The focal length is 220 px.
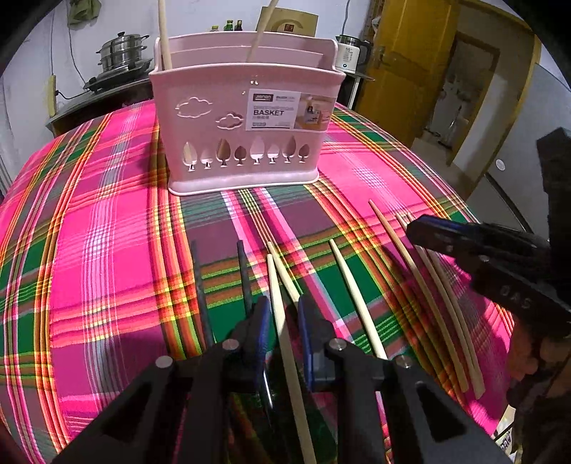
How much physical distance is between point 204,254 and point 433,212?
9.68 inches

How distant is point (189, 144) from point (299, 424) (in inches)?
7.79

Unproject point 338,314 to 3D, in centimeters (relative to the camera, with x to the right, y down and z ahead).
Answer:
(3.5, 4.4, 13.1)

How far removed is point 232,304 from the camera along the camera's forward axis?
0.126m

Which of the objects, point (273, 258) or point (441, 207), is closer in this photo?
point (273, 258)

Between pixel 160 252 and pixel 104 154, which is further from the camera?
pixel 104 154

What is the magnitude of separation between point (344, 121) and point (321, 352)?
1.253 feet

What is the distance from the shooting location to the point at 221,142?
0.151 meters

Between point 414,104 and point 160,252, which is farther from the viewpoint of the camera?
point 414,104

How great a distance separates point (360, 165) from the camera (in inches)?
9.53

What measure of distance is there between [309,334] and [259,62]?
19.7 centimetres

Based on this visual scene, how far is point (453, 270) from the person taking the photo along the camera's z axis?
167 mm

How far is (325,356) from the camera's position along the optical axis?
7.1 cm

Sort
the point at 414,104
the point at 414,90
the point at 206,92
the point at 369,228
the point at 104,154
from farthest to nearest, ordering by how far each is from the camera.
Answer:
the point at 414,104 > the point at 414,90 > the point at 104,154 > the point at 369,228 > the point at 206,92

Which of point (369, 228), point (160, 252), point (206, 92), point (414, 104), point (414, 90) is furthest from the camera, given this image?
point (414, 104)

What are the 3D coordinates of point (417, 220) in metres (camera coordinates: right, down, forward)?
(0.100, -0.018, 0.139)

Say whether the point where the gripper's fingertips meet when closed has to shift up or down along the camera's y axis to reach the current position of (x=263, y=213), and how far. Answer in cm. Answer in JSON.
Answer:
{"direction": "up", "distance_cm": 6.0}

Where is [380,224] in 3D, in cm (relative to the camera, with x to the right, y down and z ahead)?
(8.8, -1.9, 18.4)

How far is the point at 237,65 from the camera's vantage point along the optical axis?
0.337 ft

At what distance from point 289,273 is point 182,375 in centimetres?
9.5

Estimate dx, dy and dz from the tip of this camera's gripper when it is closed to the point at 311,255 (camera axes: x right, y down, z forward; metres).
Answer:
(0.021, -0.028, 0.024)

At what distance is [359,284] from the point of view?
0.478 feet

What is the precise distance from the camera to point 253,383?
66mm

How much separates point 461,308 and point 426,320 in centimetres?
5.3

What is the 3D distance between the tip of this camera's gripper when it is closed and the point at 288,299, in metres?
0.005

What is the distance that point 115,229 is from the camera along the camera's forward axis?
143mm

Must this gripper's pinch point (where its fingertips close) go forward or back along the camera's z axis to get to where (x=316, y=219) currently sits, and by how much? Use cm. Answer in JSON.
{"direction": "forward", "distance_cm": 4.6}
